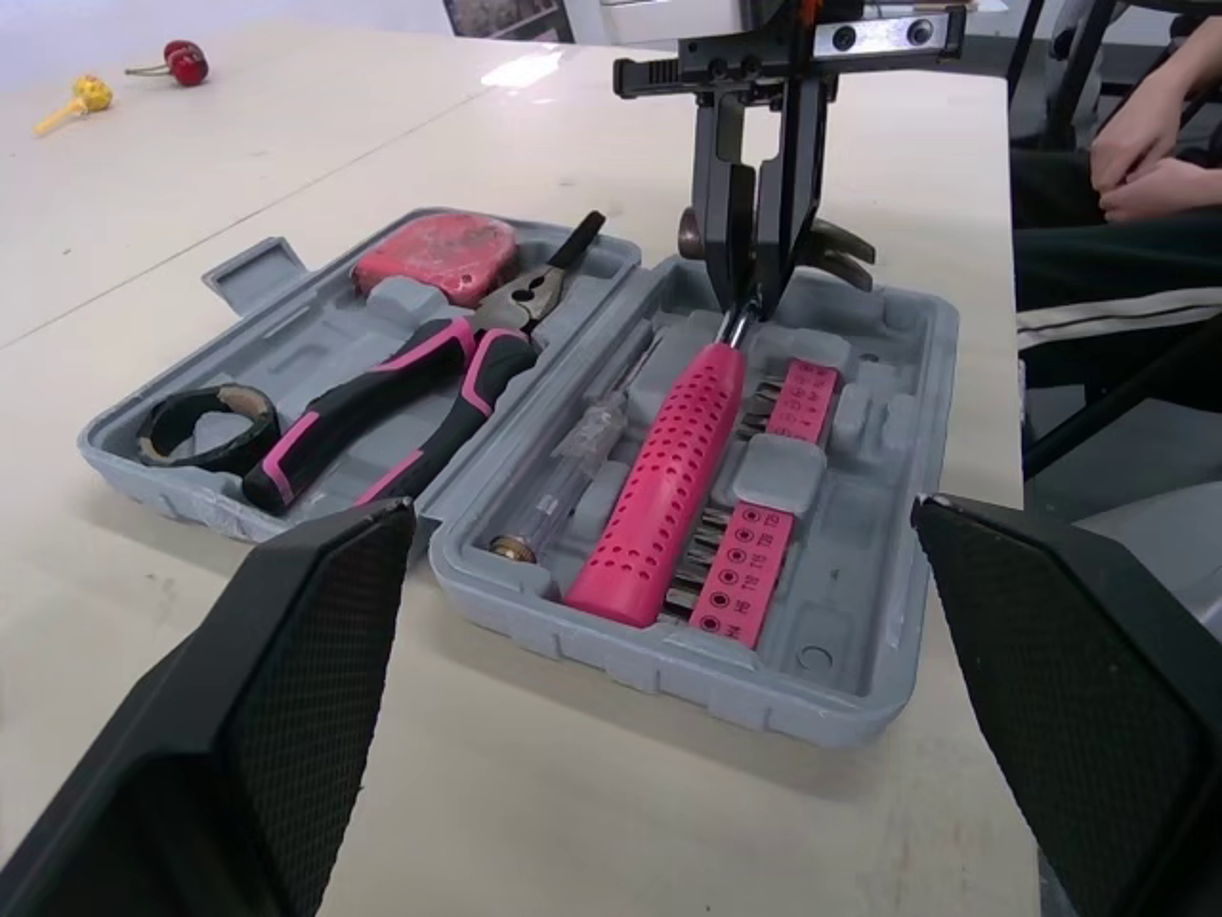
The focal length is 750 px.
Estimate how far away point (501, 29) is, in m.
0.959
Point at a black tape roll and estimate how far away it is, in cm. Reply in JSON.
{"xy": [159, 432], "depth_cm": 23.4}
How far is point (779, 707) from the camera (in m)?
0.158
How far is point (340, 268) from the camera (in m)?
0.315
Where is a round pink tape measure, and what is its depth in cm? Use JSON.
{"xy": [436, 251], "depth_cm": 32.1}
